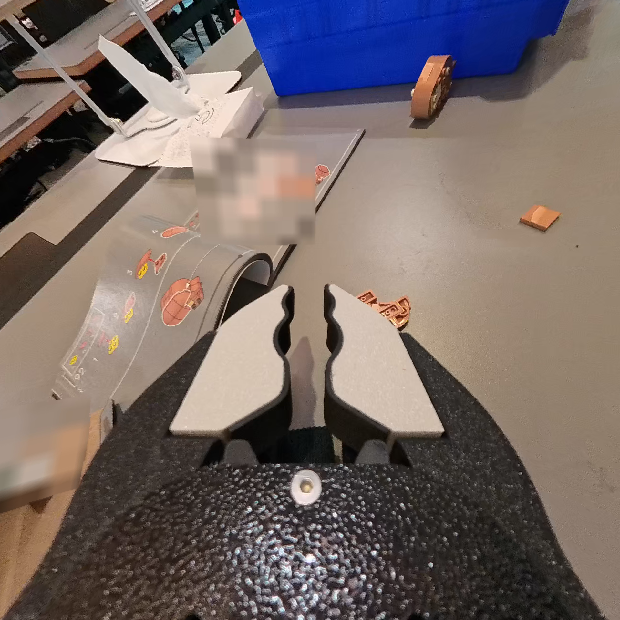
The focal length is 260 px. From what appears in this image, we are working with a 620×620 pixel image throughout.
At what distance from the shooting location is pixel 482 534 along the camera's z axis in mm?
43

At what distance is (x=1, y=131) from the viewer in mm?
1108

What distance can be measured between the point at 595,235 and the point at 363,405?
19.7 cm

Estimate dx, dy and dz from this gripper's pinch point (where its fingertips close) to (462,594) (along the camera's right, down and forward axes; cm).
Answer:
(2.3, 5.2, -10.5)

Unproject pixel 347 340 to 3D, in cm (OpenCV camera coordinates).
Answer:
(1.3, 1.1, 9.0)

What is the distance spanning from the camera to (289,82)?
1.061ft

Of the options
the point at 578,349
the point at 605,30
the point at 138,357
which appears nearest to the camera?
the point at 578,349

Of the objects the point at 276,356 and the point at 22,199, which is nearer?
the point at 276,356

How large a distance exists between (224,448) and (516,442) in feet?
0.450

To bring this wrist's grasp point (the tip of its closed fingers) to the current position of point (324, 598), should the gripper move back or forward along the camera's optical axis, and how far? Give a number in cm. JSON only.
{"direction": "back", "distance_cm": 10.6}

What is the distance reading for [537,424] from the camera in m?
0.125

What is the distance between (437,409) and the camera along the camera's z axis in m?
0.068

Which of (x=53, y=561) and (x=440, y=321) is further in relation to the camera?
(x=440, y=321)

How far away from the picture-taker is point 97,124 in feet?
5.141

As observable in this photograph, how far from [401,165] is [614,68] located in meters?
0.188

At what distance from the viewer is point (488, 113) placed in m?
0.231

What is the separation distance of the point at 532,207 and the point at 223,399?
222mm

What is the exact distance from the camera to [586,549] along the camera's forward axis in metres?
0.103

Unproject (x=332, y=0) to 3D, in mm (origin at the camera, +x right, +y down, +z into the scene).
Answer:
(20, -286, 241)

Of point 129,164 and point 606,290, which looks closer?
point 606,290

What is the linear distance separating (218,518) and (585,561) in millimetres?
150

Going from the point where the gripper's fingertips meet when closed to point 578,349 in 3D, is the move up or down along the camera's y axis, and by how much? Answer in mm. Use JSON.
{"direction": "down", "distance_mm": 31}

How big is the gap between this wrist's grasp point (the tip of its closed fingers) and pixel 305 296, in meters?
0.049

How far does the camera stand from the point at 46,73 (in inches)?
48.89

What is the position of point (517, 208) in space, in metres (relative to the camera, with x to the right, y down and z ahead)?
(0.144, -0.070, 0.181)

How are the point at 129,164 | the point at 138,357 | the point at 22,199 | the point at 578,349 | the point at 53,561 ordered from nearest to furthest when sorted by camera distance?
1. the point at 53,561
2. the point at 578,349
3. the point at 138,357
4. the point at 129,164
5. the point at 22,199

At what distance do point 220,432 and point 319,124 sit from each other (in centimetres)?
33.1
